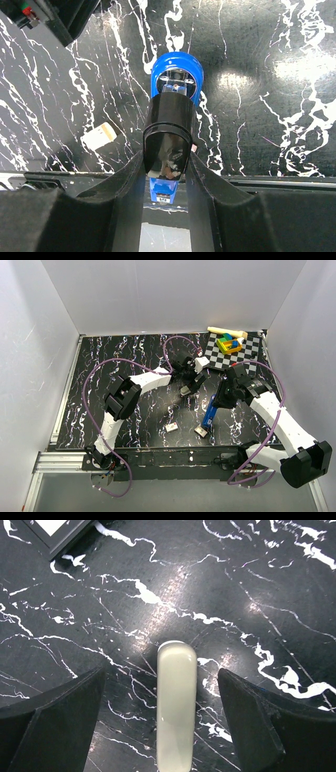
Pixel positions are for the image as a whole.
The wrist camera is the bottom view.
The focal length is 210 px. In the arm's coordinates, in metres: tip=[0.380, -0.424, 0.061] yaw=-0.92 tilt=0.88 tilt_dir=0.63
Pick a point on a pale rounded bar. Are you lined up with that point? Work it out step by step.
Pale rounded bar: pixel (176, 698)
Going straight down, the gripper lands at: (161, 672)
Offset right in the picture ≈ 0.011 m
Offset up in the picture ≈ -0.017 m
Picture right, in the arm's axes = (cos(yaw), sin(yaw)) = (cos(-0.92), sin(-0.92)) = (0.606, -0.796)
Picture up, in the arm's axes = (-sin(yaw), cos(yaw)) = (0.796, 0.606)
Move = offset right × picture right + offset up × picture up = 0.011 × (0.606, -0.796) + (-0.017) × (0.796, 0.606) = (-0.007, -0.019) m
New position = tip + move = (0.380, -0.424) + (-0.007, -0.019) = (0.373, -0.443) m
Distance to move = √((-0.007)² + (-0.019)²) = 0.02025 m
Lined up (within 0.02 m)? 0.02025 ≥ 0.02, so no
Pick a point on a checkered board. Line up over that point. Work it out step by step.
Checkered board: pixel (47, 538)
Going straight down, the gripper lands at: (161, 672)
Offset right in the picture ≈ -0.093 m
Offset up in the picture ≈ 0.107 m
Picture right, in the arm's axes = (cos(yaw), sin(yaw)) = (cos(-0.92), sin(-0.92)) = (0.606, -0.796)
Picture up, in the arm's axes = (-sin(yaw), cos(yaw)) = (0.796, 0.606)
Move = offset right × picture right + offset up × picture up = -0.093 × (0.606, -0.796) + 0.107 × (0.796, 0.606) = (0.029, 0.139) m
New position = tip + move = (0.380, -0.424) + (0.029, 0.139) = (0.409, -0.285) m
Distance to move = √(0.029² + 0.139²) = 0.142 m
Lined up before moving (within 0.02 m)? 0.142 ≥ 0.02, so no
